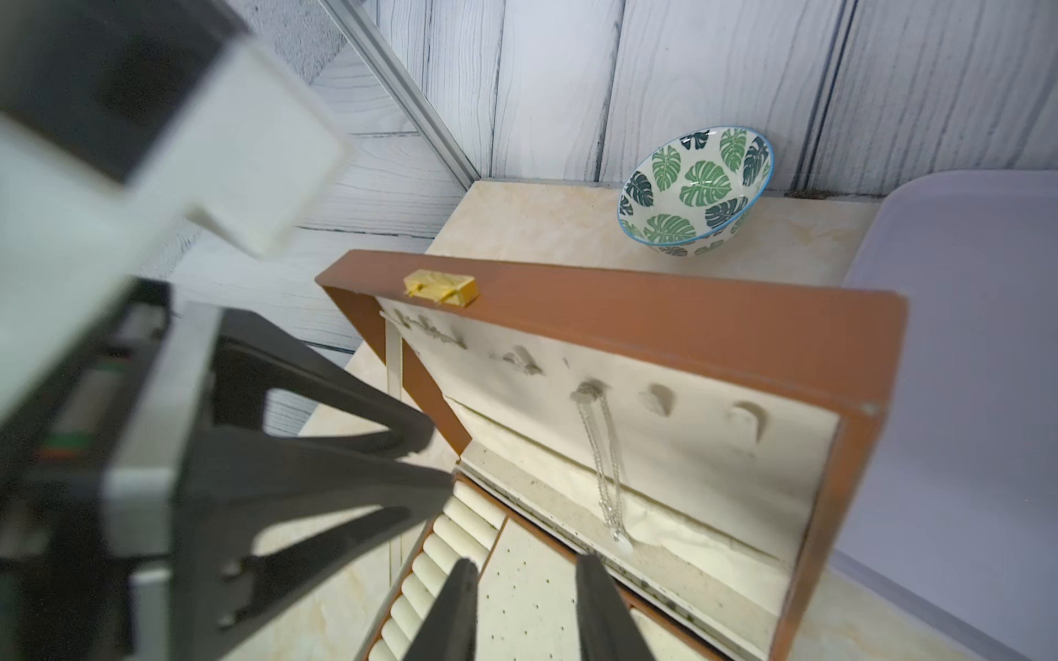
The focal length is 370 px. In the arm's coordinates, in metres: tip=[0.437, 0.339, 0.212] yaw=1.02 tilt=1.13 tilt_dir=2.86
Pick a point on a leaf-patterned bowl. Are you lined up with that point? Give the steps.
Leaf-patterned bowl: pixel (689, 196)
Going straight down, the gripper lands at: (654, 594)
Gap right in the image ≈ 0.081 m
Gap up in the image ≈ 0.307 m
Image right, in the arm's axes = (cos(yaw), sin(yaw)) = (cos(1.02), sin(1.02)) = (0.523, 0.852)
Image up, in the arm's axes = (-sin(yaw), cos(yaw)) = (-0.852, 0.523)
Move = gap right * image right + gap up * image up = 0.081 * (0.523, 0.852) + 0.307 * (-0.852, 0.523) = (-0.219, 0.230) m
New position = tip + move = (0.437, 0.339) + (-0.219, 0.230) = (0.218, 0.569) m
Distance to move = sqrt((-0.219)^2 + 0.230^2) = 0.318 m
Lined up (within 0.02 m)? 0.318 >= 0.02, so no
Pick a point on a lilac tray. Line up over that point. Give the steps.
Lilac tray: pixel (949, 535)
Going straight down, the gripper lands at: (654, 594)
Gap right in the image ≈ 0.141 m
Gap up in the image ≈ 0.024 m
Image right, in the arm's axes = (cos(yaw), sin(yaw)) = (cos(1.02), sin(1.02)) = (0.523, 0.852)
Image up, in the arm's axes = (-sin(yaw), cos(yaw)) = (-0.852, 0.523)
Move = gap right * image right + gap up * image up = 0.141 * (0.523, 0.852) + 0.024 * (-0.852, 0.523) = (0.053, 0.133) m
New position = tip + move = (0.437, 0.339) + (0.053, 0.133) = (0.490, 0.472) m
Distance to move = sqrt(0.053^2 + 0.133^2) = 0.143 m
Lined up before moving (within 0.02 m)? 0.143 >= 0.02, so no
